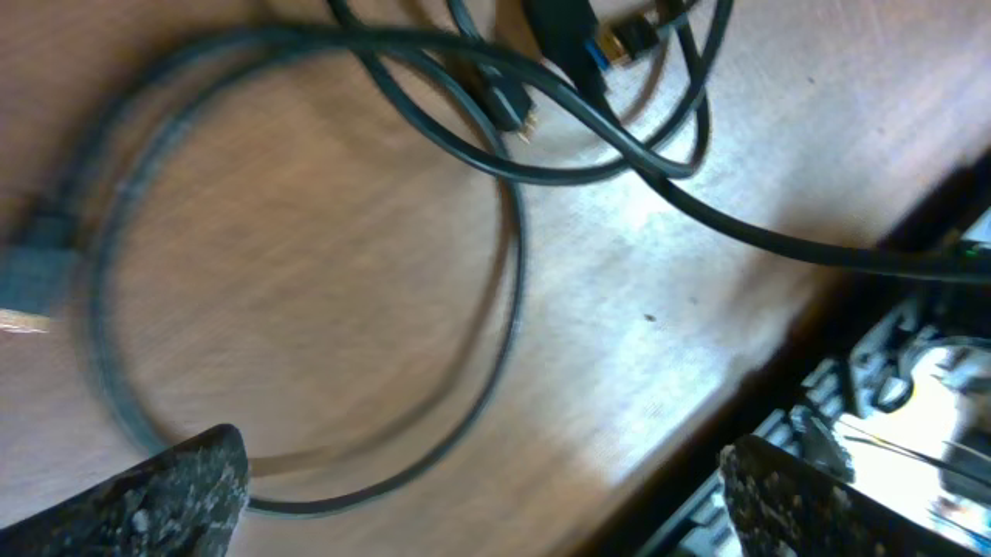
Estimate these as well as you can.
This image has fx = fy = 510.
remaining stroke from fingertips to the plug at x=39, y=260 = 2.1 inches
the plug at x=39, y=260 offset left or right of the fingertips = left 4.9 inches
